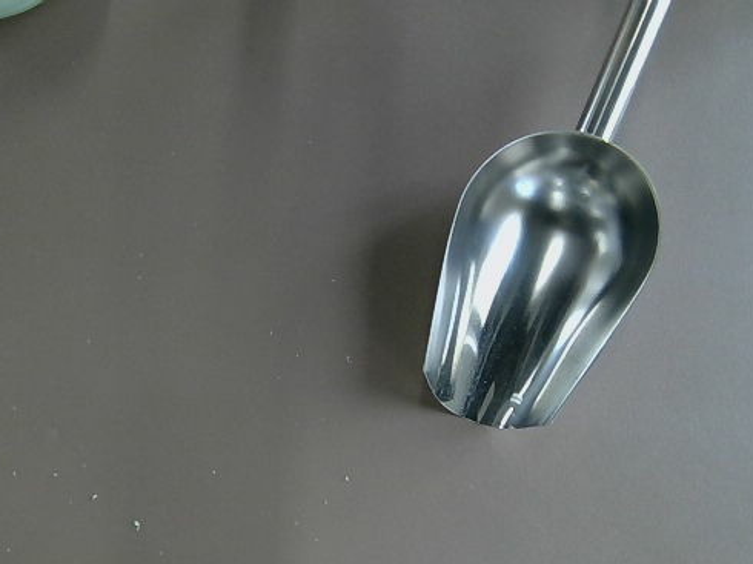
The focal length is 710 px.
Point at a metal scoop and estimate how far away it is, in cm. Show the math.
Location: (553, 234)
Edge pixels: (497, 426), (612, 45)
Apparent size = √((612 - 497)² + (426 - 45)²) = 398 px
Real size ≈ 19.1 cm
Depth = focal length × real size / apparent size = 710 × 19.1 / 398 = 34.1 cm
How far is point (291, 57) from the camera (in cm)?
39.0
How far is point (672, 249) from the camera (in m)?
0.376
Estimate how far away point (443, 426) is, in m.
0.374
